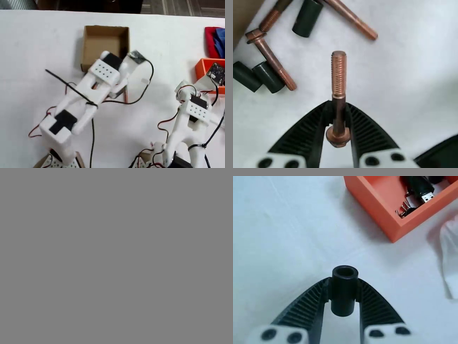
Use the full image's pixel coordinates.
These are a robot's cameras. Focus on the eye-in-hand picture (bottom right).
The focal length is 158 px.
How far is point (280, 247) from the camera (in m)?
0.212
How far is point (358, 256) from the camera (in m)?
0.193
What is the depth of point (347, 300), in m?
0.125
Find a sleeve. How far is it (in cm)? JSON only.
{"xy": [344, 296], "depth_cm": 12.3}
